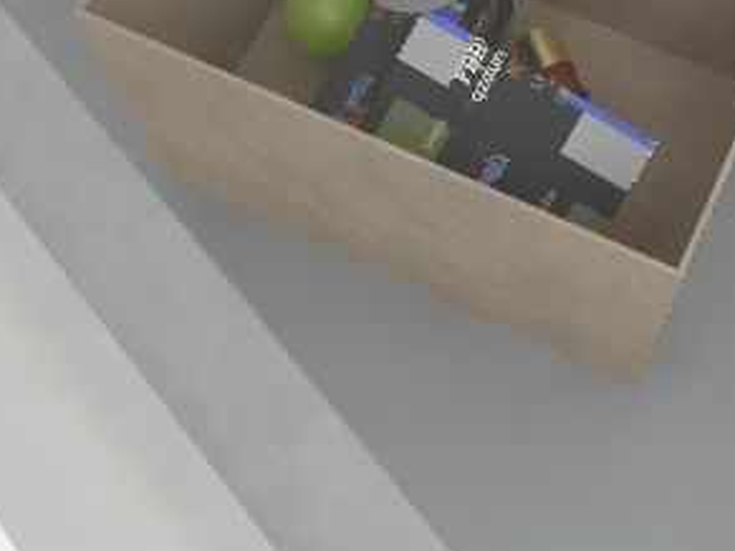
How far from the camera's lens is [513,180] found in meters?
0.772

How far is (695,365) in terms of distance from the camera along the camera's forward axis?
2.713 feet

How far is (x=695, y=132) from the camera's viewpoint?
88.4 cm

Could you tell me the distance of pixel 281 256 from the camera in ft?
2.899

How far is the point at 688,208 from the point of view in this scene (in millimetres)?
864
